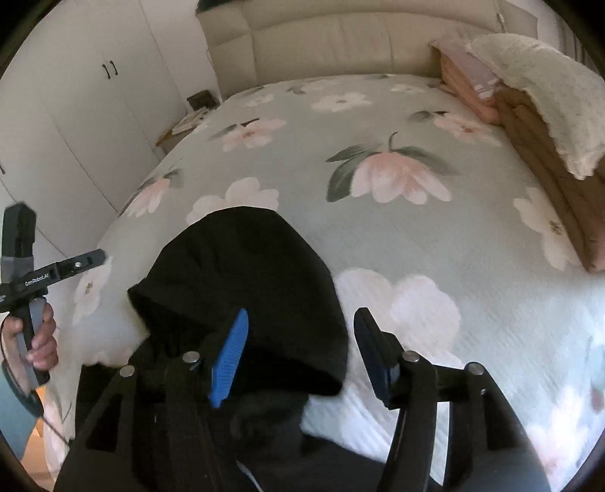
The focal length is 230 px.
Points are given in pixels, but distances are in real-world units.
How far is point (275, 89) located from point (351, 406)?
1220 mm

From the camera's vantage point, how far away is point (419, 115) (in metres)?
0.518

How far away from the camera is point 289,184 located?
42.0cm

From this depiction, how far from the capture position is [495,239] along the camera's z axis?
0.257m

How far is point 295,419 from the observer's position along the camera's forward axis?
0.182m

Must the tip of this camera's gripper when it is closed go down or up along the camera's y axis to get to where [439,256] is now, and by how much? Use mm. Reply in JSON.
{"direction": "up", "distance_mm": 30}

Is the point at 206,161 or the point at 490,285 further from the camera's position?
the point at 206,161

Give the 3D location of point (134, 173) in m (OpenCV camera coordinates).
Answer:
(-1.006, -0.469, 1.066)

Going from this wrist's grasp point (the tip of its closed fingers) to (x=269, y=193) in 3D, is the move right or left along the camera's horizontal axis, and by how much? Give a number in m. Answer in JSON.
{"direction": "left", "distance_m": 0.060}

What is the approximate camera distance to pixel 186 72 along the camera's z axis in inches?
44.00

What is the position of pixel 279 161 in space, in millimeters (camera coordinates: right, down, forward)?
(-50, -197, 481)

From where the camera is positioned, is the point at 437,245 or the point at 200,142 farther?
the point at 200,142

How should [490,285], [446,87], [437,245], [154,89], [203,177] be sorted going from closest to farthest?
[490,285]
[437,245]
[203,177]
[446,87]
[154,89]

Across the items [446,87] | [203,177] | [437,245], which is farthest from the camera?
[446,87]

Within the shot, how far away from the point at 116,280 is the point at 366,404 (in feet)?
1.686

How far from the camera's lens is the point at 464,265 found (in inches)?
9.88

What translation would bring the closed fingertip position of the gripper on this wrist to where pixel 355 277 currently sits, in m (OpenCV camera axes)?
(0.064, -0.004, 0.150)

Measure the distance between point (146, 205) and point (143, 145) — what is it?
0.930m

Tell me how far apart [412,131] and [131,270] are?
71.1 centimetres

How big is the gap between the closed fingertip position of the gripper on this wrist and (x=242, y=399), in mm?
138

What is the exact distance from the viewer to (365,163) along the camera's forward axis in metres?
0.414

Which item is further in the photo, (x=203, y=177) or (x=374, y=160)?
(x=203, y=177)

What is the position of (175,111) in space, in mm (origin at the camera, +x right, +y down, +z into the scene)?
(-887, -979, 1226)

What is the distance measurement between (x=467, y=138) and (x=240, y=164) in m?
0.574

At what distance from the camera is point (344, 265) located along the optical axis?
293 millimetres

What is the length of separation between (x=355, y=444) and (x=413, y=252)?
0.787 ft

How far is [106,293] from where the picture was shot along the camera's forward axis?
370mm
